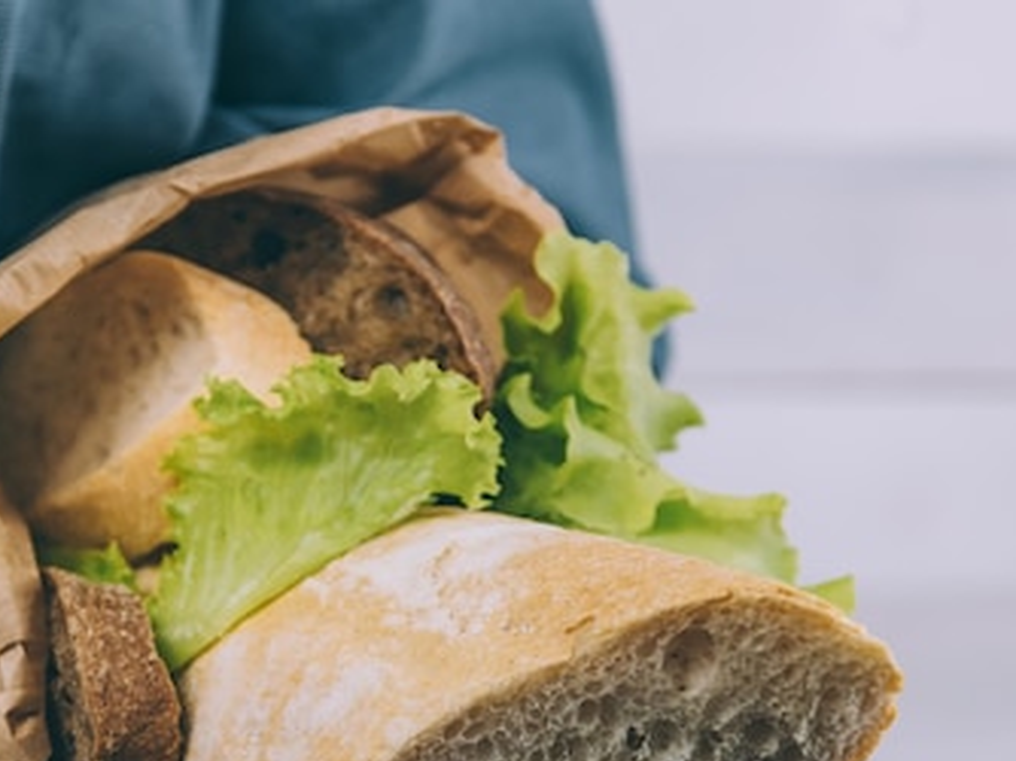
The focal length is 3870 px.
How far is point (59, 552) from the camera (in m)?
0.718
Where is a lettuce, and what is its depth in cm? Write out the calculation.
Location: (615, 421)
Edges: (536, 251), (841, 604)
Apparent size = √((841 − 536)² + (604 − 251)²) = 467 px
Actual size ≈ 8.8 cm
Depth = focal length × actual size / apparent size = 3870 × 8.8 / 467 = 72.9 cm
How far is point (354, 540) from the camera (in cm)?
68.5
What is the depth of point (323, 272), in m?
0.743
